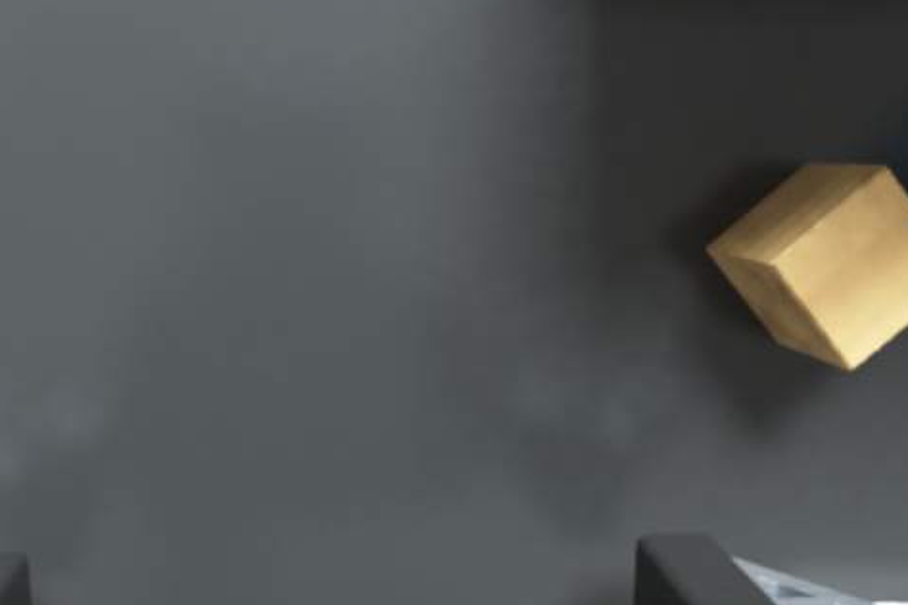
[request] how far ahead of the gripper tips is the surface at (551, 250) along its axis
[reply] Roughly 1.4 cm
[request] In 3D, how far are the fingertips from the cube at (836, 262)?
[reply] Roughly 6.7 cm
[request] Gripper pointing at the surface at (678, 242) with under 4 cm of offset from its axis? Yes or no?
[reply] No
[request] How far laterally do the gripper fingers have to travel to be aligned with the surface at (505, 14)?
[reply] 2.1 cm right
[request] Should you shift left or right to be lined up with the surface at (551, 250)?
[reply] Right
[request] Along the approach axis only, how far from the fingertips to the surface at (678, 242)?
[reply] Roughly 1.4 cm
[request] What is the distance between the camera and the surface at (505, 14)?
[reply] Roughly 10.9 cm
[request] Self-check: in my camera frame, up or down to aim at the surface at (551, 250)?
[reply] Up
